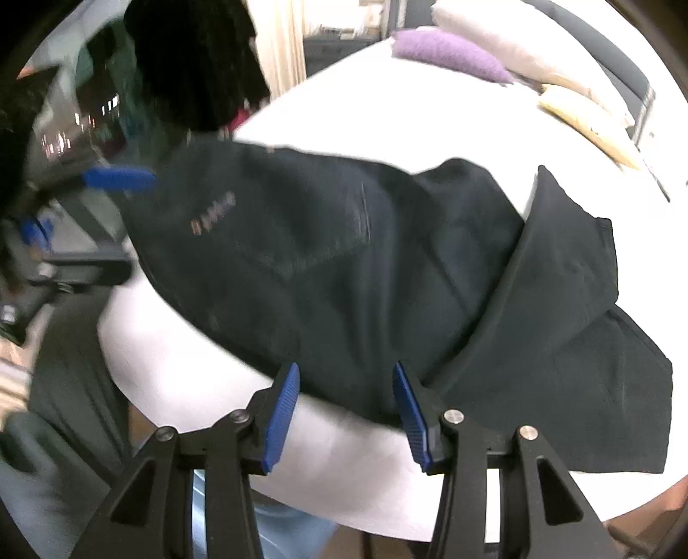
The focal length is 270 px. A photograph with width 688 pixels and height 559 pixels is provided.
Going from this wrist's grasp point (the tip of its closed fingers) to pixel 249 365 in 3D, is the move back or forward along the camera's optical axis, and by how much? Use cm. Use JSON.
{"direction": "forward", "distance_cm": 5.4}

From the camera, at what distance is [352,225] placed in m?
0.208

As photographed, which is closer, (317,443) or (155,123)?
(317,443)

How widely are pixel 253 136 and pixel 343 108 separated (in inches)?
6.47

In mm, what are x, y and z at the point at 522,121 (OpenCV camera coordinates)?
(424, -425, 420)

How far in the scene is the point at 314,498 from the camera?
0.143 m

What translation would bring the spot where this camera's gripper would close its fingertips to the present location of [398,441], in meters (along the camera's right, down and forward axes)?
(0.036, 0.061, 0.033)

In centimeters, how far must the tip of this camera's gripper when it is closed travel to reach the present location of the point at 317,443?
7.2

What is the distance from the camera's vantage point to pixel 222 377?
0.179m

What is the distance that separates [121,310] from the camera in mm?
200

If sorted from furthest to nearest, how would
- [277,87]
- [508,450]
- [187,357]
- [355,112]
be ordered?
[277,87] → [355,112] → [187,357] → [508,450]

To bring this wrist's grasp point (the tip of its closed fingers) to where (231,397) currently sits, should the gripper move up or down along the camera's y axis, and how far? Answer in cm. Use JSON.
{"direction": "down", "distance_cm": 3.5}

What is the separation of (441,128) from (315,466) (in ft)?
1.555

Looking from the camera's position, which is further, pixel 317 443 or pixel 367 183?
pixel 367 183

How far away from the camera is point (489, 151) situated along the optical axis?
328 mm

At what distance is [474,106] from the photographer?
0.419 meters

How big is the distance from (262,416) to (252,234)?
0.549 ft

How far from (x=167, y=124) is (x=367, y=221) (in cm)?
110.2

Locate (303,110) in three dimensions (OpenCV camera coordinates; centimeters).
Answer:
(-7.1, -32.7, 37.2)

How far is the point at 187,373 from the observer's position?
0.179 m

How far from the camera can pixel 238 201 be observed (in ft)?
0.744

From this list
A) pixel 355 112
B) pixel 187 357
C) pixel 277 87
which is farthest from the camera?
pixel 277 87

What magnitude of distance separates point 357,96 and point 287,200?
0.356 meters

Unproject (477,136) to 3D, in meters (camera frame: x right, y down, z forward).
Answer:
(0.226, -0.276, 0.347)

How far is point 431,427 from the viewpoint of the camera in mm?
69

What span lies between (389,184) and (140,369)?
0.938 ft

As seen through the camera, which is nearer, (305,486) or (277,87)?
(305,486)
